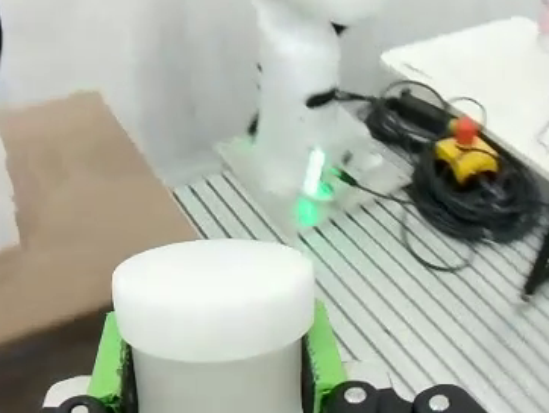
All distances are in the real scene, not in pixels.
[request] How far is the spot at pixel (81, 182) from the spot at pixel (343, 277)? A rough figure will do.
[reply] approx. 37 centimetres
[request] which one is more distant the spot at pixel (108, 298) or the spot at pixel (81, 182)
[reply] the spot at pixel (81, 182)
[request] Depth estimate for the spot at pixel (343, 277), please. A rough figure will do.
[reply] approx. 75 centimetres
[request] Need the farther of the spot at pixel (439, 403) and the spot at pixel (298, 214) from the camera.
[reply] the spot at pixel (298, 214)
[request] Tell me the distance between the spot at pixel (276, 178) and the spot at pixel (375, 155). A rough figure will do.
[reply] approx. 18 centimetres
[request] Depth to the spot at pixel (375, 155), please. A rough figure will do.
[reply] approx. 92 centimetres
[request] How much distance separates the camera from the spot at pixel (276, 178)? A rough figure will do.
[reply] approx. 85 centimetres
